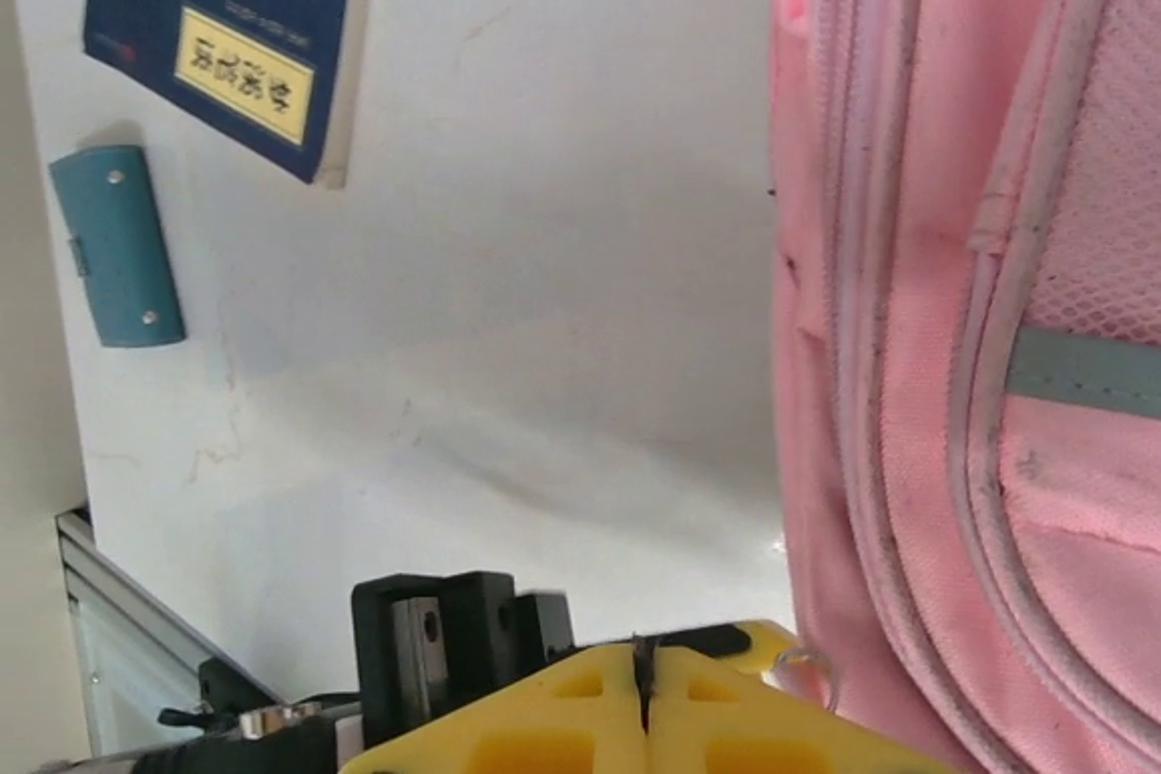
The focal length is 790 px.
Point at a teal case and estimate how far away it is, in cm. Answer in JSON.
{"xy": [117, 244], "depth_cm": 41.5}
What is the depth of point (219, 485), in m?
0.450
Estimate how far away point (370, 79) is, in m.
0.303
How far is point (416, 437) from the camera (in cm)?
33.9
